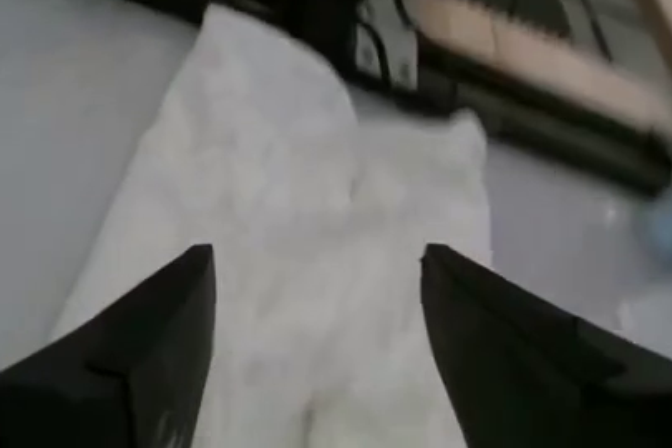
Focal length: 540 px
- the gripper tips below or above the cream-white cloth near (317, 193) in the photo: below
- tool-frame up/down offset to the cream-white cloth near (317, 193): down: 0.063 metres
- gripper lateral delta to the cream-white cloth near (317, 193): right: 0.020 metres
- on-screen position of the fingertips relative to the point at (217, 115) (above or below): below
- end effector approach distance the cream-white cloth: 0.198 metres
